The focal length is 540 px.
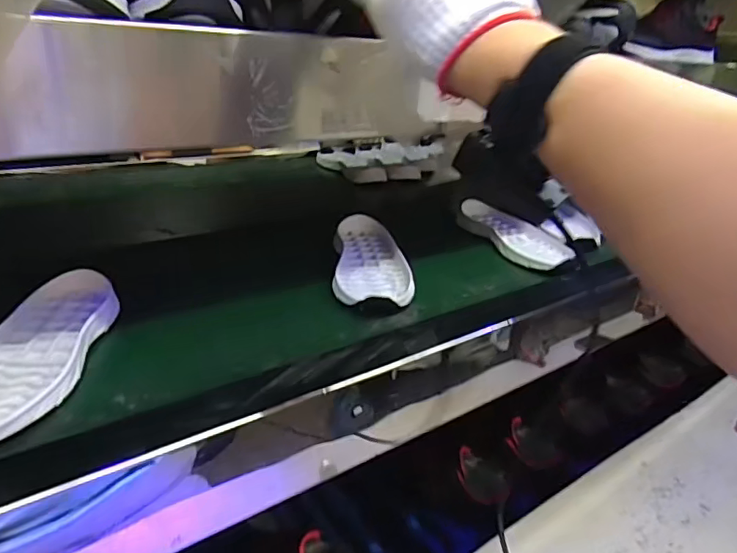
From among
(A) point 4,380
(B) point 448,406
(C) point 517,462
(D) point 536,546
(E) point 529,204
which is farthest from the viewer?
(C) point 517,462

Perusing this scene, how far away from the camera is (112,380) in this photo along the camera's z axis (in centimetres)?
39.7

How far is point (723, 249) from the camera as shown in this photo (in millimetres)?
224

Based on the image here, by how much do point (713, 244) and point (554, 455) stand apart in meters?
0.653

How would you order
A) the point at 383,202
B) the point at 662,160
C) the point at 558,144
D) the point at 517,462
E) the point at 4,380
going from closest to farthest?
the point at 662,160
the point at 558,144
the point at 4,380
the point at 517,462
the point at 383,202

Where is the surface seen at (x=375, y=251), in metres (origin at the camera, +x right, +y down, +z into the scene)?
(0.007, -0.030, 0.628)

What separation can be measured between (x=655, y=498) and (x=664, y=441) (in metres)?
0.088

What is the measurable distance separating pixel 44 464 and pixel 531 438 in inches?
26.18

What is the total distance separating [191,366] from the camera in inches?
16.49

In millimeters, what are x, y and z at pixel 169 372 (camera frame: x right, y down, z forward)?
(-149, 72, 409)

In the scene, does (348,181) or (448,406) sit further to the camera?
(348,181)

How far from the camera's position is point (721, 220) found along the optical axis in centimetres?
22.3

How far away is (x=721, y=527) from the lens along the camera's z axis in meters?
0.697

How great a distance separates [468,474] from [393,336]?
359 millimetres

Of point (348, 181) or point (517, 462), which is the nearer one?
point (517, 462)

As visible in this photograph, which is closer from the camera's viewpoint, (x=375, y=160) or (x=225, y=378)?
(x=225, y=378)

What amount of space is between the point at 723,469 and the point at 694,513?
3.08 inches

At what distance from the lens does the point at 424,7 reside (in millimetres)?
294

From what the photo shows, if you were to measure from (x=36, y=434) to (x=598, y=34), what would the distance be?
0.739 meters

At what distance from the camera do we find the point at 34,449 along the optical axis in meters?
0.325

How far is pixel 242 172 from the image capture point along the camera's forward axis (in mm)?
953

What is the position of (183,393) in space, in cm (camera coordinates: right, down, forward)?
(-13.1, 8.3, 38.6)

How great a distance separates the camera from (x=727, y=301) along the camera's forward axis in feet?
0.748
